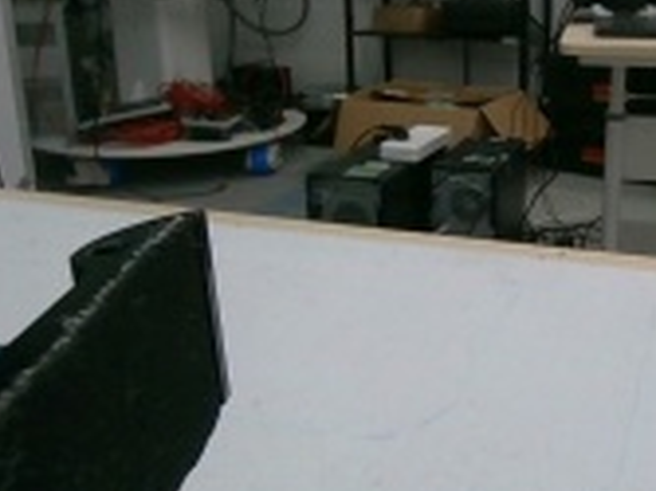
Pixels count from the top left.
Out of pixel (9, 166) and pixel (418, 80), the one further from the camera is pixel (418, 80).
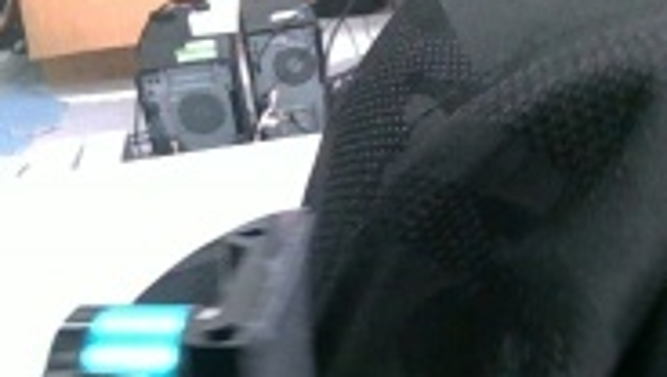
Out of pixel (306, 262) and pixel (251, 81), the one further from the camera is pixel (251, 81).
